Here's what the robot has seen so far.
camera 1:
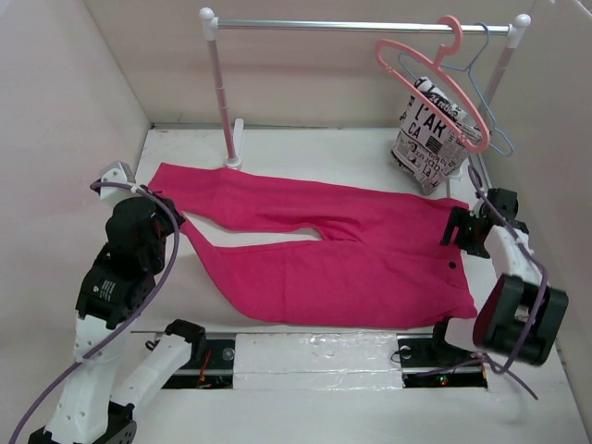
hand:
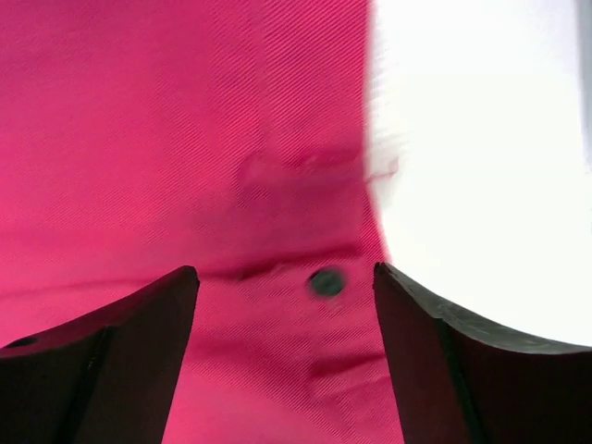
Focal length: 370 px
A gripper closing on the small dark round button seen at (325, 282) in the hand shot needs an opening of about 0.02 m.
